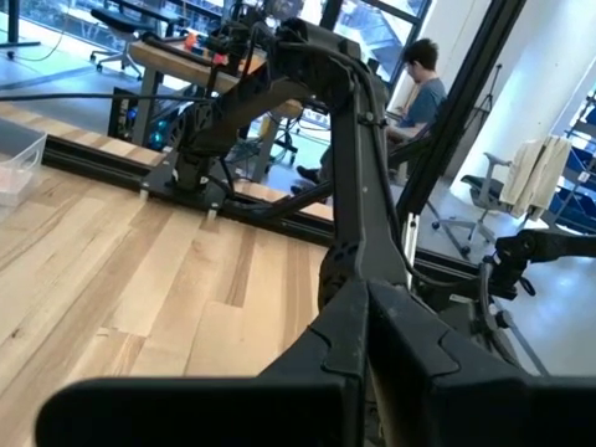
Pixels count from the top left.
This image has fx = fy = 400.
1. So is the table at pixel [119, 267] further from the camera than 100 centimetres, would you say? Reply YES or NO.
NO.
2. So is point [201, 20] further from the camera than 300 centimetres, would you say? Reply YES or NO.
YES.
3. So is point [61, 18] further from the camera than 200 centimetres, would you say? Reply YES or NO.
YES.
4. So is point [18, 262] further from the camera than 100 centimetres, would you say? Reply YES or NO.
NO.
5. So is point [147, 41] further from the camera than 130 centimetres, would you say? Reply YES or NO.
YES.
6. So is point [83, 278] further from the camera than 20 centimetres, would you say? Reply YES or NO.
YES.
